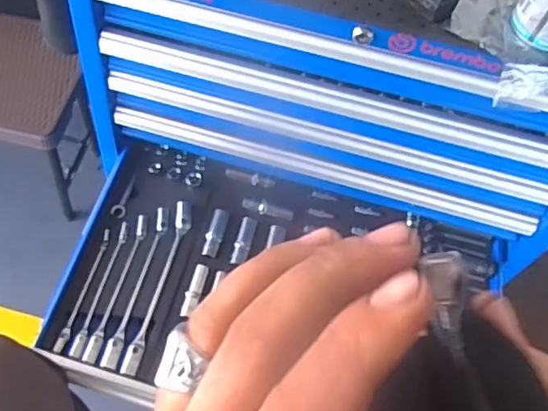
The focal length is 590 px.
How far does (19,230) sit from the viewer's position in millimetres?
1508

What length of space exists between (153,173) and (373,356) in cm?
80.6

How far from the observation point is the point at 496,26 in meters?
0.584

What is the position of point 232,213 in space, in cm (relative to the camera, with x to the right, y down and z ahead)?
(-6.5, 1.2, 90.2)

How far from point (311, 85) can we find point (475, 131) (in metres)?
0.206

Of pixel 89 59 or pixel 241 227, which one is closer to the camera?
pixel 89 59

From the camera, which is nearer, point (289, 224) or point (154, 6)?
point (154, 6)

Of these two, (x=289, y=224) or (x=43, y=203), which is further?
(x=43, y=203)

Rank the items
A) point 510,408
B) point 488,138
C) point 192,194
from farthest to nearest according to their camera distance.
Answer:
point 192,194 > point 488,138 > point 510,408

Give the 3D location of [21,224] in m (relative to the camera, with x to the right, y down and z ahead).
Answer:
(-0.662, 0.050, 1.506)

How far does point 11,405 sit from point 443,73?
55.2cm

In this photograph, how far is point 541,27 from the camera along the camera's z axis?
56.0 centimetres

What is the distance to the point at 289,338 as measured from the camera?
0.154 m

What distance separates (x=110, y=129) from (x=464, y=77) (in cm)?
49.6

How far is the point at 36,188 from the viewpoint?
4.926 feet

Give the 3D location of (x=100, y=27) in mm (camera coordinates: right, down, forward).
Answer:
(-209, -214, 680)

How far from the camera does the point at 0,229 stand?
1.502 meters

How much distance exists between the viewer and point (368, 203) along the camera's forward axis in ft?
3.087

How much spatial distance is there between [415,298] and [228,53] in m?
0.632

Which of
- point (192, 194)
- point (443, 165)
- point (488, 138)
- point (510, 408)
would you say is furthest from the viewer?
point (192, 194)

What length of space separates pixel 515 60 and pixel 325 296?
50.3cm

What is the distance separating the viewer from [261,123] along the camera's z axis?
84.1 centimetres

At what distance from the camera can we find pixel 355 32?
59.9 centimetres
